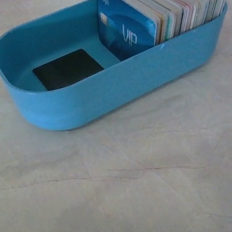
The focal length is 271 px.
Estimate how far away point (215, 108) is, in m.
0.207
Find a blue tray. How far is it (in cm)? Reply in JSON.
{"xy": [89, 103], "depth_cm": 18.9}
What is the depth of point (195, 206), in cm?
16.1
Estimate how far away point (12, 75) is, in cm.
23.7
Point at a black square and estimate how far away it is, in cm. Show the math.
Location: (69, 69)
Opposite edges: (41, 81), (93, 58)
Span in pixels = √((93 − 41)² + (81 − 58)²) = 57 px
Real span ≈ 5.3 cm
Depth = focal length × real span ÷ span in pixels = 271 × 5.3 ÷ 57 = 25.2 cm
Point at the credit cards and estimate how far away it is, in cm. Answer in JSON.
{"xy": [150, 18], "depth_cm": 18.4}
